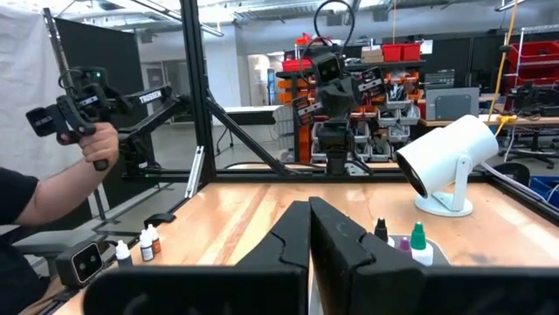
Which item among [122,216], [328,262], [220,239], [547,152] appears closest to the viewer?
[328,262]

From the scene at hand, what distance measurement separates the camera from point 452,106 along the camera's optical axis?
6.755 feet

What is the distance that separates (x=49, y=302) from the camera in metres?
0.375

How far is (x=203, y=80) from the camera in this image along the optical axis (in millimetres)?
755

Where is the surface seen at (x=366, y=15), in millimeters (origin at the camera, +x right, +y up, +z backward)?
(1334, 2227, -4375)

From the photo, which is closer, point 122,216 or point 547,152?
point 122,216

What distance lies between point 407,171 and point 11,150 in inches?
90.24

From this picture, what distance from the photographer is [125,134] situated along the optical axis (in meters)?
0.795

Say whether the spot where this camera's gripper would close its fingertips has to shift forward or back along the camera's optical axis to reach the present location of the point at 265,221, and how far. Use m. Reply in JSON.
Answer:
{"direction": "forward", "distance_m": 0.451}

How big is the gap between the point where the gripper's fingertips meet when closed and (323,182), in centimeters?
65.9

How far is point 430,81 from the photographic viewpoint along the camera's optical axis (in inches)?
133.77

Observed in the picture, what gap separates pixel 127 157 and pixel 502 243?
905 mm

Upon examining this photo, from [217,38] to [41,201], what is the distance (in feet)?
15.418

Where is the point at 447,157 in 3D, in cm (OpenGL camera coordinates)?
(30.0, 0.4, -50.7)

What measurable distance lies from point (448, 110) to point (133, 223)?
2.728m

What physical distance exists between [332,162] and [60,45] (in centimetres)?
241.4

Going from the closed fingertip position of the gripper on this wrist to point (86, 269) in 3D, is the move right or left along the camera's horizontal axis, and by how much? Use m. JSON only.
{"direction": "left", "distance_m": 0.287}

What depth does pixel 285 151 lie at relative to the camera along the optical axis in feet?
9.920

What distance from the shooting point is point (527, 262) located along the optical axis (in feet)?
1.279

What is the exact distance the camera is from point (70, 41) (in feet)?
7.228

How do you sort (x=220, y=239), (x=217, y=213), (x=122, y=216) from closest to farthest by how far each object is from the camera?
(x=220, y=239), (x=217, y=213), (x=122, y=216)

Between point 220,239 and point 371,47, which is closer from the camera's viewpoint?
point 220,239

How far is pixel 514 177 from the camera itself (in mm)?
646

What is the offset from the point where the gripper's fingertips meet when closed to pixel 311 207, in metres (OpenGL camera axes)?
(0.000, 0.002, 0.015)

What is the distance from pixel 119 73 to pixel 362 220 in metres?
2.932

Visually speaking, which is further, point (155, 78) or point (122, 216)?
point (155, 78)

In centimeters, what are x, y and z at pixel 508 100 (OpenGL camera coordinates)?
(192.1, 49.5, -236.3)
